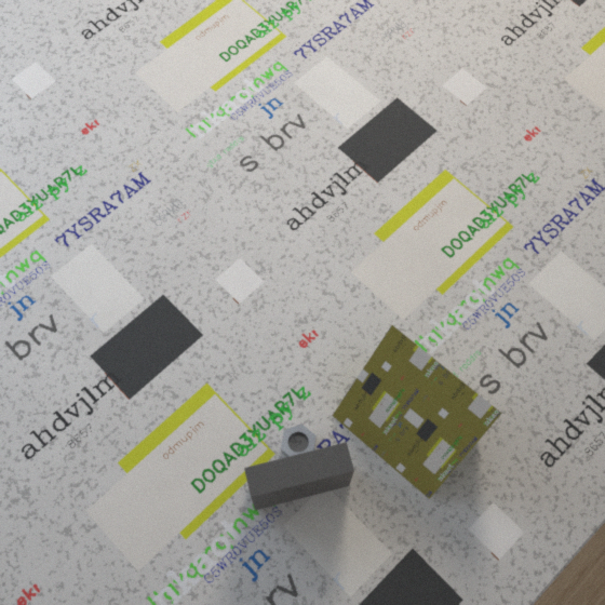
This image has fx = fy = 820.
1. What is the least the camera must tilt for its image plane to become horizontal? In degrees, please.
22°
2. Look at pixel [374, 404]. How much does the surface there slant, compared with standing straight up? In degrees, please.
36°
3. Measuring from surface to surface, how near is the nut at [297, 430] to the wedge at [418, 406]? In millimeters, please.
23 mm
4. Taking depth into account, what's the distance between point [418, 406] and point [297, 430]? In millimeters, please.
98 mm
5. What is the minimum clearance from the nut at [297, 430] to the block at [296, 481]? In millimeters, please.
6 mm
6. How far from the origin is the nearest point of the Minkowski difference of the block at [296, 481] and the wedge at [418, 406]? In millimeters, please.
22 mm
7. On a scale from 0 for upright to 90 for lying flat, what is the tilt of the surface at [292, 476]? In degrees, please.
90°
